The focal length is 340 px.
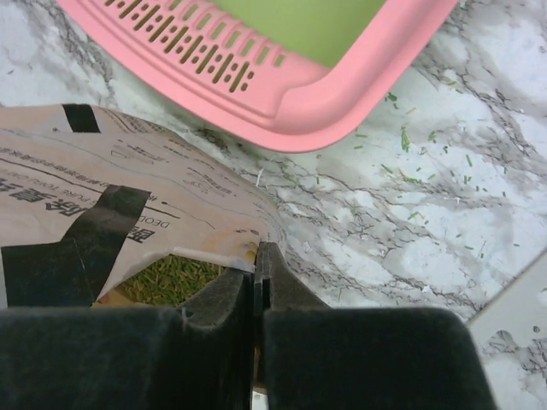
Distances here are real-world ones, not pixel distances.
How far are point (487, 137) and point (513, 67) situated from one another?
0.073 metres

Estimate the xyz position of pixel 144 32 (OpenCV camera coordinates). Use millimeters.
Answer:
(-91, -120, 230)

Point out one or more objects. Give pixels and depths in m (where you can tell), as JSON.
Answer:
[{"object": "litter box", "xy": [282, 93], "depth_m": 0.227}, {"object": "clean litter", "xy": [168, 278]}]

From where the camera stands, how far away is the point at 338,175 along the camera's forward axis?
322 millimetres

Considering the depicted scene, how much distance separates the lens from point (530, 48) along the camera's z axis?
0.322 meters

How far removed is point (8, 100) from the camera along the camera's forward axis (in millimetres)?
324

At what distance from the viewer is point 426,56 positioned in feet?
1.058

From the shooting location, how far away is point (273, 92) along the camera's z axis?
0.228 m

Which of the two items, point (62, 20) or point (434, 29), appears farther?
point (62, 20)

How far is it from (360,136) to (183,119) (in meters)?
0.171

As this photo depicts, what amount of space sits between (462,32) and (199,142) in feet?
0.906

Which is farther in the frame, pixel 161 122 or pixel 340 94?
pixel 161 122

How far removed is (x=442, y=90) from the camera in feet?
1.058

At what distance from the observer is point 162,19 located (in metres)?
0.233

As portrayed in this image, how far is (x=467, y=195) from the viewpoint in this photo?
322 millimetres

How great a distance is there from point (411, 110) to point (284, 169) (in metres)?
0.135

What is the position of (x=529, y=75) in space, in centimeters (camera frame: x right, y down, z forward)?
(24.7, -12.7, 32.2)
